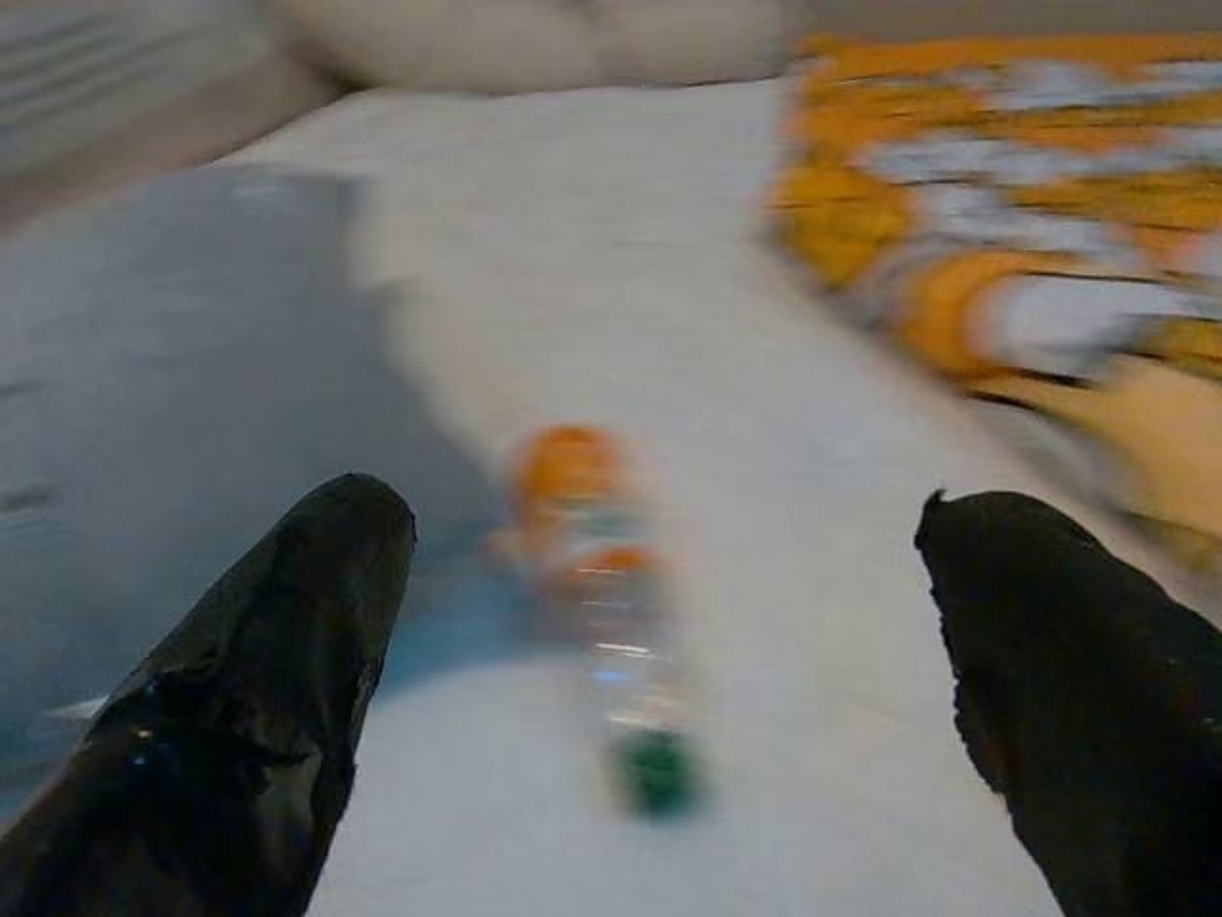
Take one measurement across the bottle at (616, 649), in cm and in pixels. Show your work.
True span ≈ 18.2 cm
Edges: (548, 430), (668, 813)
Span in the image = √((668 - 548)² + (813 - 430)²) = 401 px
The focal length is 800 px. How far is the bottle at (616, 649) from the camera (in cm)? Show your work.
Depth = focal length · true span / span in the image = 800 · 18.2 / 401 = 36.3 cm
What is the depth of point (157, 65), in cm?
98.0
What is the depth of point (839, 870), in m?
0.286
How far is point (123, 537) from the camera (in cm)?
28.8
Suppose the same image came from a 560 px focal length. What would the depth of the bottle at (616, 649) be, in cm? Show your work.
Depth = focal length · true span / span in the image = 560 · 18.2 / 401 = 25.4 cm
